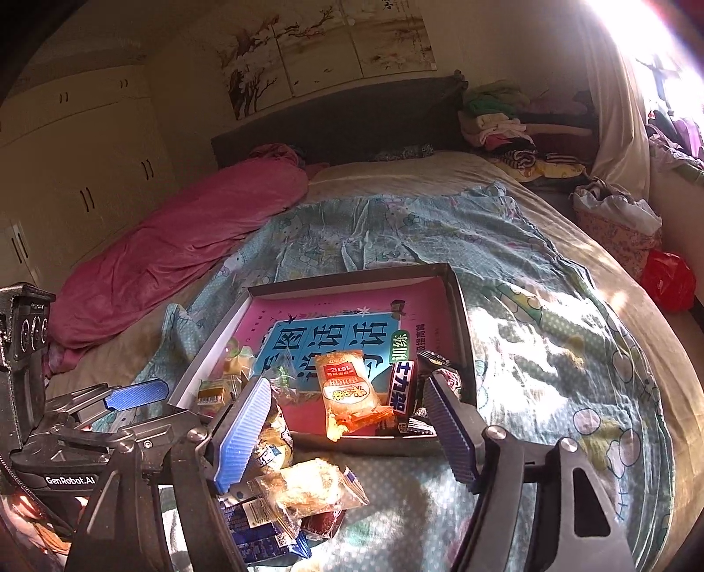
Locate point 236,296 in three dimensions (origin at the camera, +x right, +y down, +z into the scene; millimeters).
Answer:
(-200, -19, 448)

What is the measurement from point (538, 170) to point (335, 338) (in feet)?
4.97

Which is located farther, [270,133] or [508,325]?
[270,133]

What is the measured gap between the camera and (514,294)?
0.890 feet

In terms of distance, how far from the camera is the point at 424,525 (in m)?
0.14

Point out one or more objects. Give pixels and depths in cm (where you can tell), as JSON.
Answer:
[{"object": "pink blanket roll", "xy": [176, 250], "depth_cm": 60.8}, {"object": "red bag", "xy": [668, 281]}, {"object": "clear-wrapped cake", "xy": [308, 484]}, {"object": "blue pack", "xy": [259, 541]}, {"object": "orange snack pack", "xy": [349, 391], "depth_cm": 19.8}, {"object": "shallow grey box", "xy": [462, 317], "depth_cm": 24.9}]

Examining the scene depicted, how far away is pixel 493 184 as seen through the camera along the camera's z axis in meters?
0.58

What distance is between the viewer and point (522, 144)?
107.8cm

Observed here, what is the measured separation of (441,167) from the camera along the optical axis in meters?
1.05

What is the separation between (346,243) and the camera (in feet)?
1.74

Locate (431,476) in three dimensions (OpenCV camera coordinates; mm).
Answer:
(61, 124, 165)

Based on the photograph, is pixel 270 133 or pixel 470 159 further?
pixel 270 133

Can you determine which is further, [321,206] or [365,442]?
[321,206]

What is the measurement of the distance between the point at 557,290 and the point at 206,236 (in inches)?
32.14

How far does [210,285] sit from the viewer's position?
521 millimetres

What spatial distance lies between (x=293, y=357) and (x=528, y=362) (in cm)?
24.7

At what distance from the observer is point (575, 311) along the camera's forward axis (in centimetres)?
22.0

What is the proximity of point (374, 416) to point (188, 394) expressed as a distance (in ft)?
0.74
